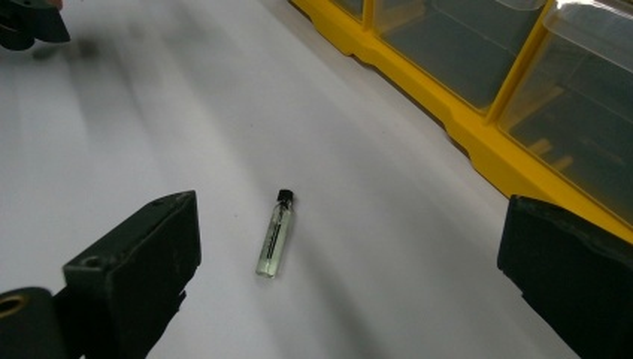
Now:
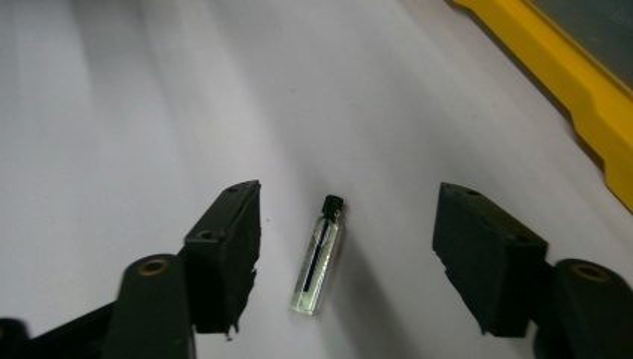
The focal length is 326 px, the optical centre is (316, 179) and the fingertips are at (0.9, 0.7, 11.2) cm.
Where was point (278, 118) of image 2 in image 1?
[240, 144]
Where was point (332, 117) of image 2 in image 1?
[281, 140]
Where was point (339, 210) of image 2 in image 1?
[290, 199]
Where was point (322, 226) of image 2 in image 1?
[278, 210]
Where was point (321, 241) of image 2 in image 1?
[280, 220]
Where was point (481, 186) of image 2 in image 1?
[393, 176]
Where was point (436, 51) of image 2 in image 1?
[354, 94]
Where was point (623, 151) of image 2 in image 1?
[476, 143]
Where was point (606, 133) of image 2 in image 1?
[462, 131]
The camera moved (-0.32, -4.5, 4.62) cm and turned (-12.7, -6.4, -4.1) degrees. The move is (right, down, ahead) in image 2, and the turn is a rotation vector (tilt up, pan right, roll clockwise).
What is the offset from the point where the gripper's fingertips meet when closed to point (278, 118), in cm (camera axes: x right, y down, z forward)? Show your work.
Match in image 1: (240, 144)
Lens distortion: small
Without the rotation = (240, 144) rotated by (12.7, 6.4, 4.1) degrees = (280, 65)
Disparity in y = 65 - 118 = -53 px
Pixels from centre = 65 - 179 = -114 px
Depth = (focal length · move down - pixels from centre · move ahead) / disparity = (326 · (-4.5) - (-114) · 4.62) / (-53) = (-1467 - (-526.68)) / (-53) = -940.32 / (-53) = 17.7 cm
Right of the camera = (x - centre x) · depth / focal length = (278 - 316) · 17.7 / 326 = -2.1 cm
Down from the camera = (y - centre y) · depth / focal length = (118 - 179) · 17.7 / 326 = -3.3 cm
From the fingertips = (right, down, depth) - fingertips = (-2.1, -3.3, 17.7) - (0.9, 0.7, 11.2) = (-3.0, -4.0, 6.5) cm
Between the fingers? no
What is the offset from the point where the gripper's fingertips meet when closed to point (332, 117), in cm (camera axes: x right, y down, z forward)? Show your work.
Match in image 1: (281, 140)
Lens distortion: small
Without the rotation = (281, 140) rotated by (12.7, 6.4, 4.1) degrees = (322, 63)
Disparity in y = 63 - 117 = -54 px
Pixels from centre = 63 - 179 = -116 px
Depth = (focal length · move down - pixels from centre · move ahead) / disparity = (326 · (-4.5) - (-116) · 4.62) / (-54) = (-1467 - (-535.92)) / (-54) = -931.08 / (-54) = 17.2 cm
Right of the camera = (x - centre x) · depth / focal length = (332 - 316) · 17.2 / 326 = 0.8 cm
Down from the camera = (y - centre y) · depth / focal length = (117 - 179) · 17.2 / 326 = -3.3 cm
From the fingertips = (right, down, depth) - fingertips = (0.8, -3.3, 17.2) - (0.9, 0.7, 11.2) = (-0.1, -4.0, 6.0) cm
Between the fingers? no
